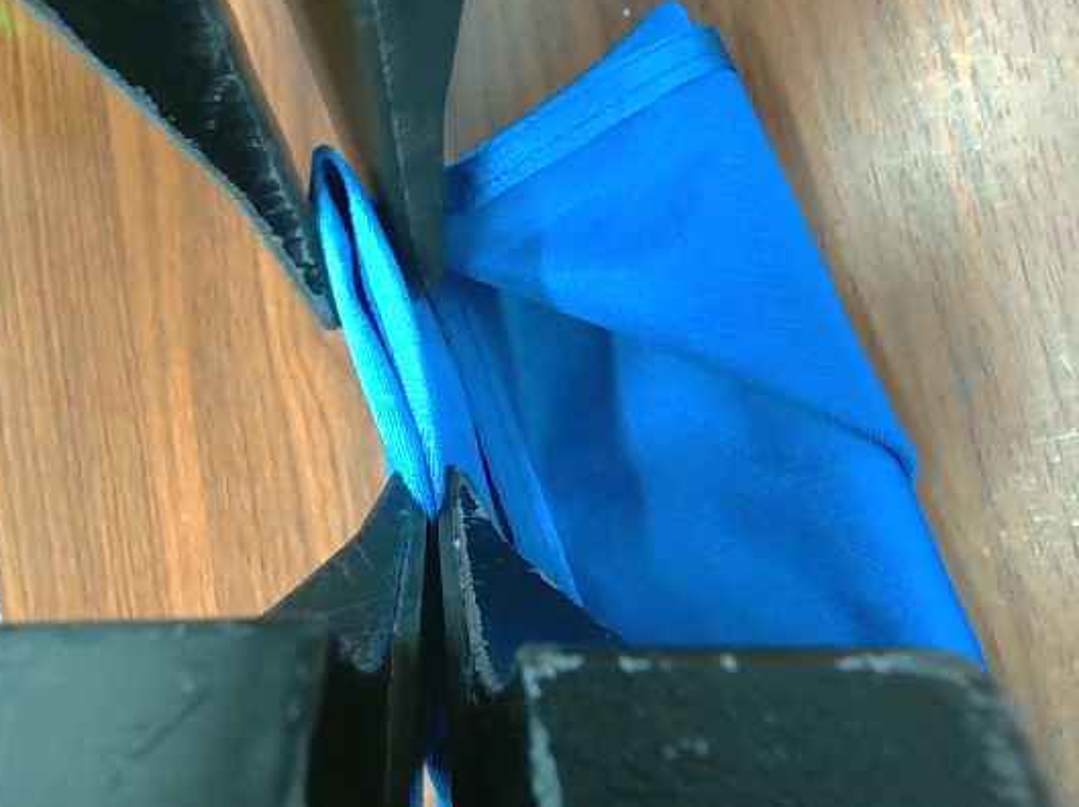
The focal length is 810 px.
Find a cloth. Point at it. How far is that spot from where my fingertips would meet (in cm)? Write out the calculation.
Where the fingertips would meet: at (435, 488), depth ≈ 14.9 cm
Cloth: at (633, 357), depth ≈ 15.2 cm
Forward = object depth − fingertip depth = 15.2 − 14.9 = 0.3 cm
Right of the fingertips ≈ 3.7 cm
Down from the fingertips ≈ -2.4 cm
Straight-line distance = √(forward² + right² + down²) = √(0.3² + 3.7² + (-2.4)²) = 4.4 cm
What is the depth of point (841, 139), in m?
0.141
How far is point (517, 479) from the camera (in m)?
0.159
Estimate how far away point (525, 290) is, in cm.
14.8
